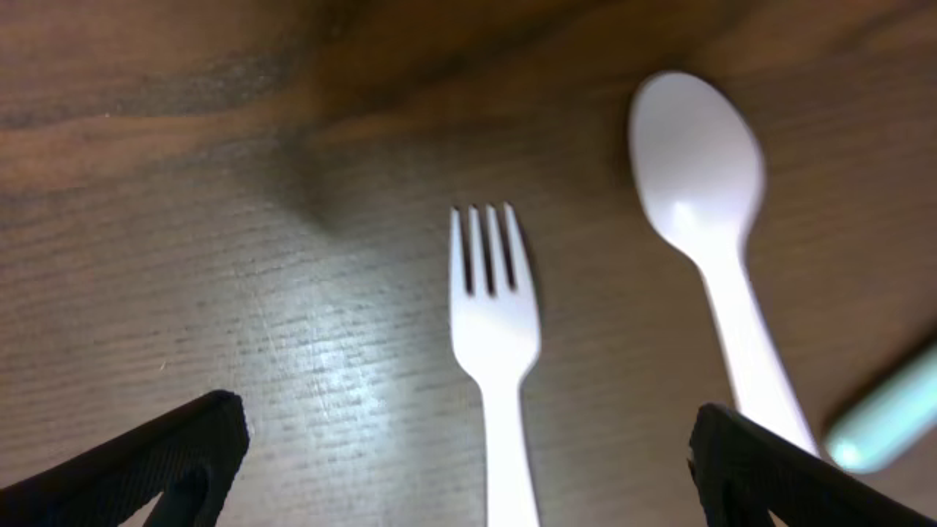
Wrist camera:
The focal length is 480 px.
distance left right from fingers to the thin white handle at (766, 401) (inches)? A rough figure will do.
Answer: right by 4 inches
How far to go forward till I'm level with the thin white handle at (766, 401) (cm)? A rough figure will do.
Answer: 6 centimeters
